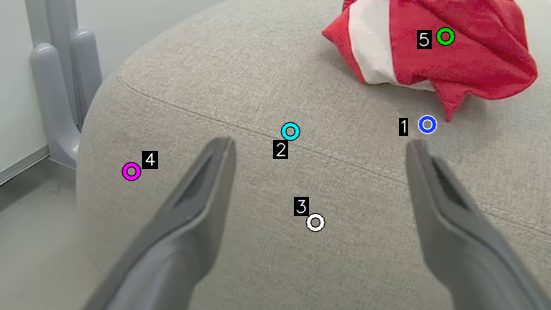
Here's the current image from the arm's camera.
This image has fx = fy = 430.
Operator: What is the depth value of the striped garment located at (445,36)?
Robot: 30.7 cm
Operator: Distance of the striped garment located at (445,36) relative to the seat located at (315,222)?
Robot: 17.1 cm
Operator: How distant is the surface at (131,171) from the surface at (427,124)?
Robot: 24.2 cm
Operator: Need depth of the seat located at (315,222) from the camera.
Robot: 31.1 cm
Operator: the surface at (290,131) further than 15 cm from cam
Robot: yes
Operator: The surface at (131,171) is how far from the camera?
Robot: 36.0 cm
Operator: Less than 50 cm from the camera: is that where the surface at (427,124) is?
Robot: yes
